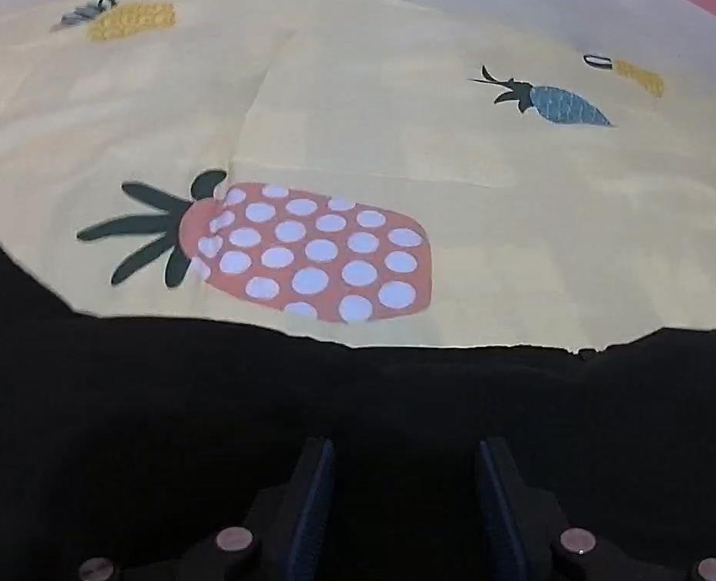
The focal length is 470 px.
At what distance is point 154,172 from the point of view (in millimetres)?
280

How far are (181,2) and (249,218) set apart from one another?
1.467 ft

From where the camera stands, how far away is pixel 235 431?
0.13 meters

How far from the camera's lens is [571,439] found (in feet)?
0.41

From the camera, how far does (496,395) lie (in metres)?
0.14

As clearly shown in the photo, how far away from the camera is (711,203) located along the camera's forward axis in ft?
1.28

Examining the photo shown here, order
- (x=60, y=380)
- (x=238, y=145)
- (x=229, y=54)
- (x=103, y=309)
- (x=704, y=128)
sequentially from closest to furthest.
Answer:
(x=60, y=380), (x=103, y=309), (x=238, y=145), (x=229, y=54), (x=704, y=128)

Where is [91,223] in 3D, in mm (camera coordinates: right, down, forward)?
(-154, -41, 240)

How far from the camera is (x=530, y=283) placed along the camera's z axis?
0.835ft

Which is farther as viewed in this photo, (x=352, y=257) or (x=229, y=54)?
(x=229, y=54)

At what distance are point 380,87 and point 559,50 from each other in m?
0.37

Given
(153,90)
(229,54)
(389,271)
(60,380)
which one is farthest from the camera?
(229,54)

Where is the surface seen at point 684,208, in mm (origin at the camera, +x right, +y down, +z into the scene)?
(308, -86, 368)

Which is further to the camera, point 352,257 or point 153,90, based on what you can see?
point 153,90

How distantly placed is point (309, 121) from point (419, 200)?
0.11m

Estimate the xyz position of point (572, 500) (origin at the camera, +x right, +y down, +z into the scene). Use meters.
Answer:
(0.060, 0.058, 0.113)

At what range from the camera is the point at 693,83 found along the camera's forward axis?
662 millimetres

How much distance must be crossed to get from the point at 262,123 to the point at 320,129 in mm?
43

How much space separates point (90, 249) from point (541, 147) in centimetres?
36.0

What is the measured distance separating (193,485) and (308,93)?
0.34m

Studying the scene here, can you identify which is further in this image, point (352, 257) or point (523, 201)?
point (523, 201)

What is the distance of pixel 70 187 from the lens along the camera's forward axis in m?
0.26

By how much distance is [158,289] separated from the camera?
0.692ft
